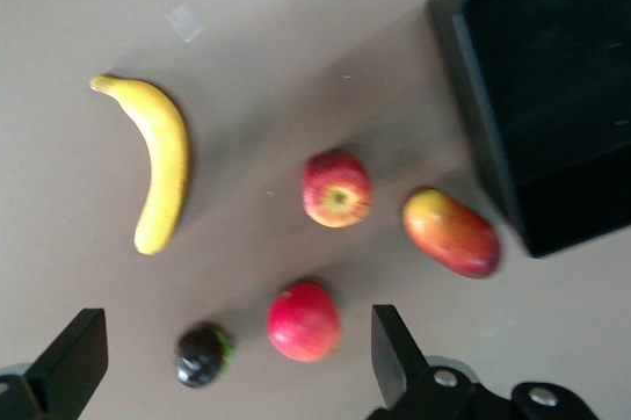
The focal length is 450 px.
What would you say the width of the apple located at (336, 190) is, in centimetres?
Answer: around 6.4 centimetres
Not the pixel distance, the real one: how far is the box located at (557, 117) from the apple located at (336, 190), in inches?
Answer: around 9.4 inches
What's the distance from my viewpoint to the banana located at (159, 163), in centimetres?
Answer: around 42.9 centimetres
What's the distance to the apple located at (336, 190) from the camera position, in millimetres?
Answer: around 409 millimetres
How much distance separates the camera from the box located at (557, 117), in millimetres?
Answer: around 446 millimetres
